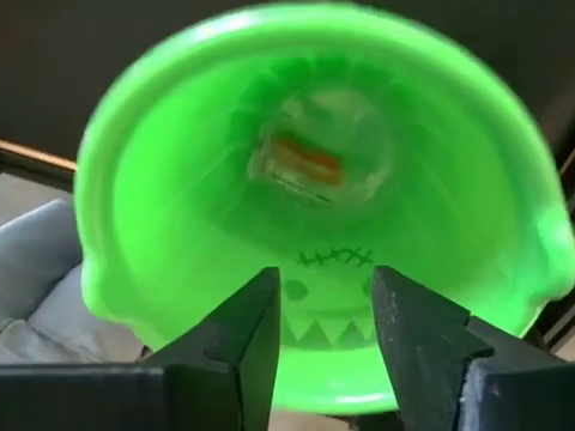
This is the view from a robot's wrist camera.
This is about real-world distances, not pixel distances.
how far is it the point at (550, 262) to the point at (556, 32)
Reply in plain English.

From the point at (550, 262) to the point at (556, 32) it is 14.6 centimeters.

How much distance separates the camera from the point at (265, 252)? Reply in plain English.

The estimated depth of the point at (265, 252) from the camera is 23.6 centimeters.

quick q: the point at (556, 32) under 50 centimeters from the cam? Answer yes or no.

Yes.

